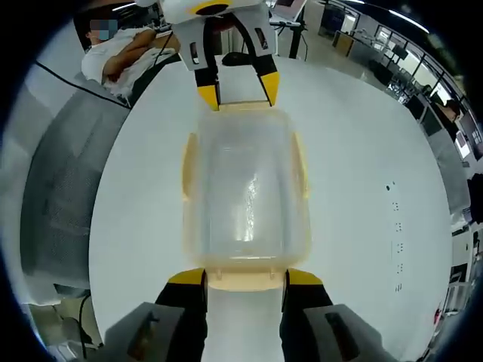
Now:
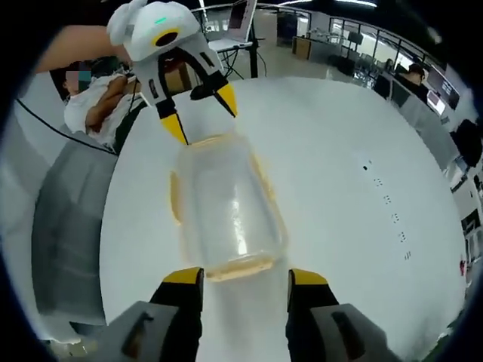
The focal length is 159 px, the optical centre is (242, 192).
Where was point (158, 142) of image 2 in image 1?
[178, 101]
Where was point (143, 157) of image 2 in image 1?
[159, 115]
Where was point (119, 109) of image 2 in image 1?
[142, 62]
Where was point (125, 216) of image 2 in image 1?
[127, 177]
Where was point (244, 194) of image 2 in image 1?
[266, 182]
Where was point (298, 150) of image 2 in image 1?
[330, 149]
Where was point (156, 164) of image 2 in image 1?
[172, 125]
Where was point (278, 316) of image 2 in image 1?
[269, 318]
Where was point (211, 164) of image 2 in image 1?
[235, 138]
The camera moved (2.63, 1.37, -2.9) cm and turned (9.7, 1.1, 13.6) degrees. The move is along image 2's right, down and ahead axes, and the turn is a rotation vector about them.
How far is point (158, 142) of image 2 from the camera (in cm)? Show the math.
In image 1: (178, 101)
Lens distortion: too large to triangulate
Depth by eye ≈ 34.9 cm
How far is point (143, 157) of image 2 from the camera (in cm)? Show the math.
In image 1: (159, 115)
Lens distortion: too large to triangulate
Depth by eye ≈ 32.6 cm
